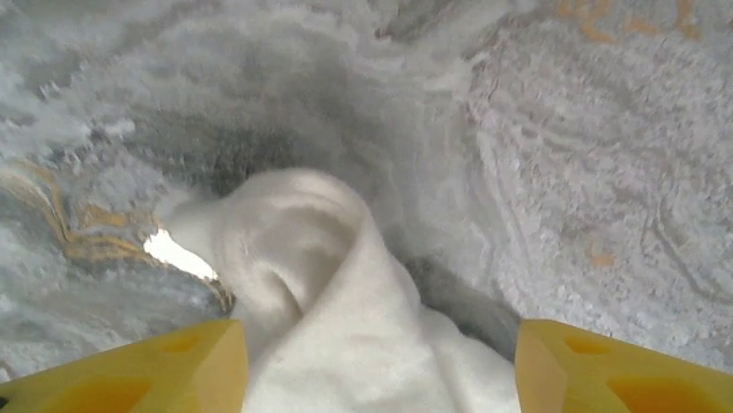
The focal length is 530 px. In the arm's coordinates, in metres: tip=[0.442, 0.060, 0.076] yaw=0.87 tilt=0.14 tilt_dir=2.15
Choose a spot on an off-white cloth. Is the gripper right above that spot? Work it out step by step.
Off-white cloth: at (368, 382)
Going straight down, the gripper lands at: (375, 259)
Offset right in the picture ≈ -0.002 m
Offset up in the picture ≈ -0.035 m
Picture right, in the arm's axes = (cos(yaw), sin(yaw)) = (cos(0.87), sin(0.87)) = (0.645, 0.764)
Picture up, in the arm's axes = (-sin(yaw), cos(yaw)) = (-0.764, 0.645)
Move = offset right · picture right + offset up · picture up = -0.002 · (0.645, 0.764) + (-0.035) · (-0.764, 0.645) = (0.025, -0.024) m
Goal = tip + move = (0.442, 0.060) + (0.025, -0.024) = (0.467, 0.036) m
Length of the move = √(0.025² + (-0.024)²) = 0.035 m
Lined up (within 0.02 m)? 0.035 ≥ 0.02, so no
